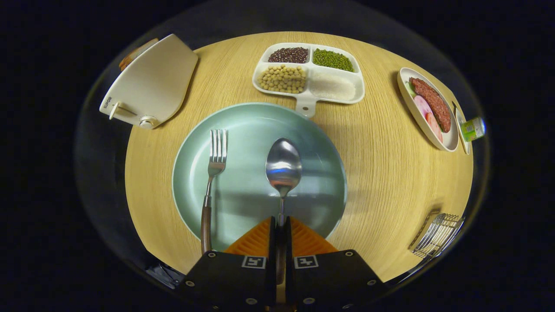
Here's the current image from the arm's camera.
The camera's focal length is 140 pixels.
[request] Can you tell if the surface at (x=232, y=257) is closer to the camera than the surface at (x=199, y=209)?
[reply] yep
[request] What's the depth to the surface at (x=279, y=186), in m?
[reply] 0.149
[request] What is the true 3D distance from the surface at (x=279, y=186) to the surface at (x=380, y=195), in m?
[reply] 0.138
